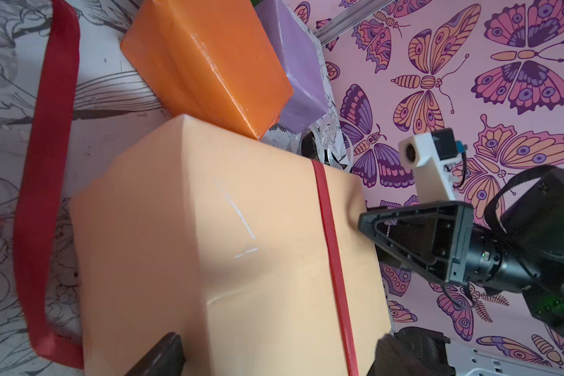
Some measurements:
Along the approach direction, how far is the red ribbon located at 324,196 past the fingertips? It's 11.7 centimeters.
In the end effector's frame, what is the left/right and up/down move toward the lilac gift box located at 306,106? Shift 4.0 centimeters right and 4.3 centimeters up.
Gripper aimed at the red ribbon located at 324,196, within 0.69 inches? Nope.
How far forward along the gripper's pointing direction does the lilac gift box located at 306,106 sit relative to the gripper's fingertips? I'd say 35.4 centimeters.
